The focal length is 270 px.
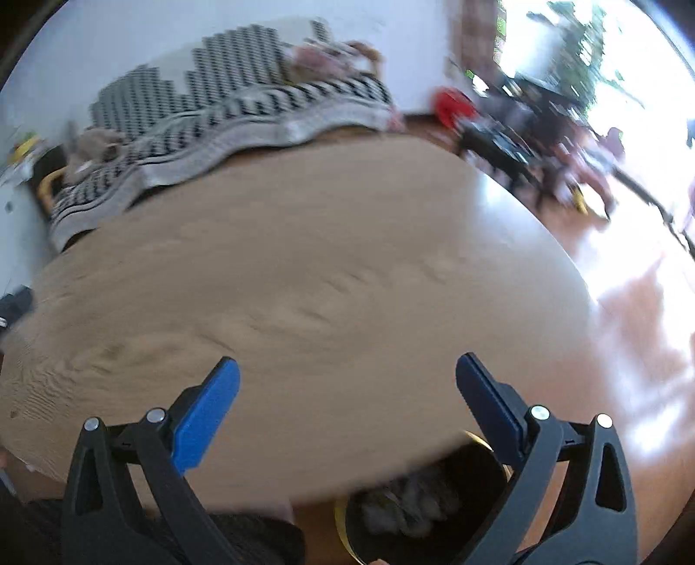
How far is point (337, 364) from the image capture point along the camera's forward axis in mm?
196

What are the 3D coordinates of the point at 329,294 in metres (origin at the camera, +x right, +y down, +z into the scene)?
(-0.017, 0.008, 0.240)

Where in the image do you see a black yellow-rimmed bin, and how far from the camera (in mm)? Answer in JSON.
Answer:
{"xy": [482, 461], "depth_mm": 135}

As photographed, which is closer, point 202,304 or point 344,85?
point 202,304

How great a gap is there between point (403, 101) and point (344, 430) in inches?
87.38

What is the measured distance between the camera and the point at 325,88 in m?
0.862

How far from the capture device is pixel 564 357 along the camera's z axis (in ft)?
0.572

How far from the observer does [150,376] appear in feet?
0.621

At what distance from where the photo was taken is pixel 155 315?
0.773ft

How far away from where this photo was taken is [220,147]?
81.6 centimetres

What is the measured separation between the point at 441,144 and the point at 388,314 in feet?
5.841

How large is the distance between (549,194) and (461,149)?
52.8cm

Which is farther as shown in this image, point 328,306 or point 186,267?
point 186,267

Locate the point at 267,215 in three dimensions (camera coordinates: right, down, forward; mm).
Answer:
(-107, -91, 330)

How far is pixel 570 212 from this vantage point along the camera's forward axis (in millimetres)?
1077

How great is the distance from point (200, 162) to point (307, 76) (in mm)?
717

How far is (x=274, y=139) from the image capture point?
88.1 cm

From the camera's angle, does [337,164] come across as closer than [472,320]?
No
